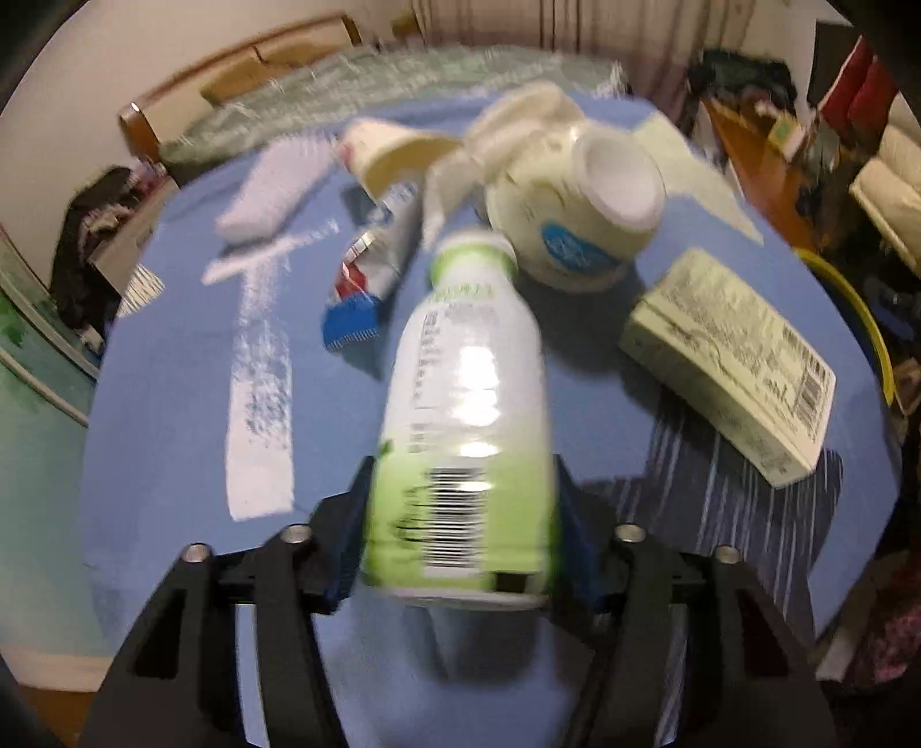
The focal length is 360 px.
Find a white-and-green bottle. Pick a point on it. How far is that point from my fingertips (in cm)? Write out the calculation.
Where the fingertips would meet: at (456, 471), depth ≈ 13.1 cm
White-and-green bottle: at (467, 426), depth ≈ 9.0 cm
Forward = object depth − fingertip depth = 9.0 − 13.1 = -4.1 cm
Right of the fingertips ≈ 0.3 cm
Down from the fingertips ≈ -2.3 cm
Total distance = √(forward² + right² + down²) = √((-4.1)² + 0.3² + (-2.3)²) = 4.7 cm
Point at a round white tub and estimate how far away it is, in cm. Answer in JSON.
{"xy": [576, 213], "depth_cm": 13.4}
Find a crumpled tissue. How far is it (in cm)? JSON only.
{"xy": [501, 127], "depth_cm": 14.8}
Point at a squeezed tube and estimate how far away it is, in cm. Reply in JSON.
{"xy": [375, 259], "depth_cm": 17.9}
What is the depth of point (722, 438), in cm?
13.3
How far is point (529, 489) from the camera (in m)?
0.08
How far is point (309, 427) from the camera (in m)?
0.15
